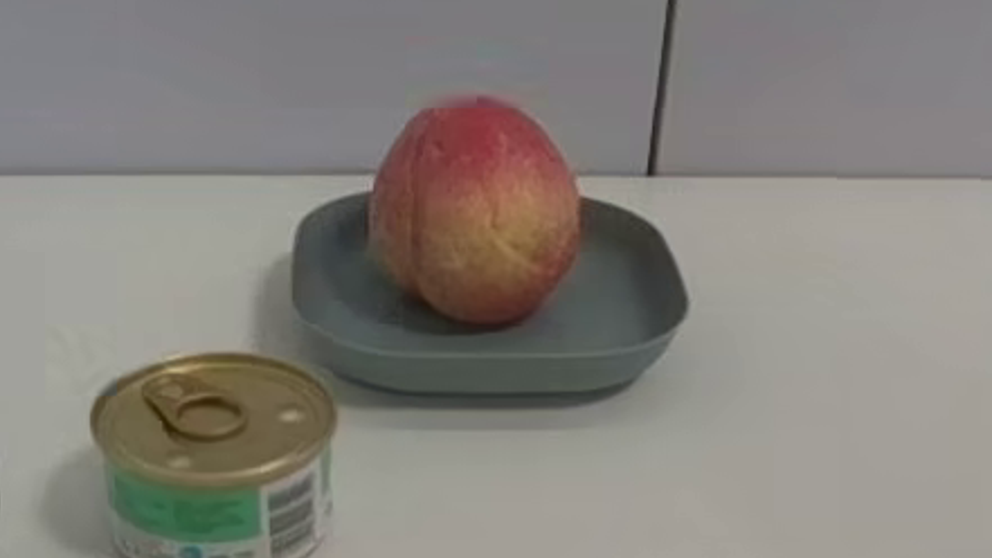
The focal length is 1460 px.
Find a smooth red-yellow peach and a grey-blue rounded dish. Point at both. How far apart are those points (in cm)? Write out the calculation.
Smooth red-yellow peach: at (475, 212), depth ≈ 47.0 cm
Grey-blue rounded dish: at (619, 329), depth ≈ 49.8 cm
Offset across the image ≈ 6.1 cm
Depth offset = 49.8 − 47.0 = 2.8 cm
Distance = √(offset across the image² + depth offset²) = √(6.1² + 2.8²) = 6.7 cm
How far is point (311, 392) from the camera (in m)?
0.402
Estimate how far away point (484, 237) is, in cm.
47.2
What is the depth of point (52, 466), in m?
0.435
